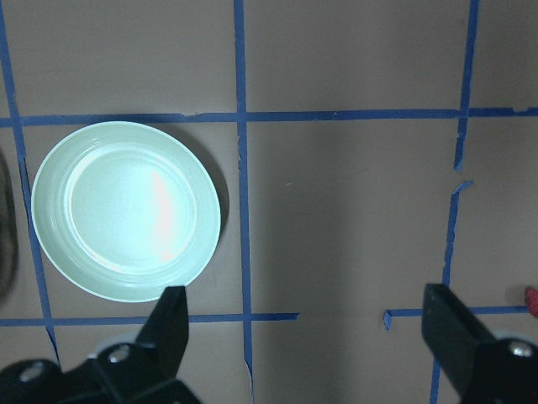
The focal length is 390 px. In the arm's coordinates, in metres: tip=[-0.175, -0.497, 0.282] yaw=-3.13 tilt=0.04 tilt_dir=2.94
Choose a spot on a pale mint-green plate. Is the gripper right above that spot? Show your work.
Pale mint-green plate: at (126, 210)
Spot straight below the gripper: (280, 180)
Offset right in the image ≈ -0.173 m
Offset up in the image ≈ -0.031 m
Image right, in the arm's axes = (cos(yaw), sin(yaw)) = (cos(-3.13), sin(-3.13)) = (-1.000, -0.012)
Image up, in the arm's axes = (-sin(yaw), cos(yaw)) = (0.012, -1.000)
Move = offset right × image right + offset up × image up = -0.173 × (-1.000, -0.012) + (-0.031) × (0.012, -1.000) = (0.173, 0.033) m
New position = tip + move = (-0.175, -0.497) + (0.173, 0.033) = (-0.002, -0.464) m
Length of the move = √(0.173² + 0.033²) = 0.176 m
Lined up (within 0.02 m)? 0.176 ≥ 0.02, so no
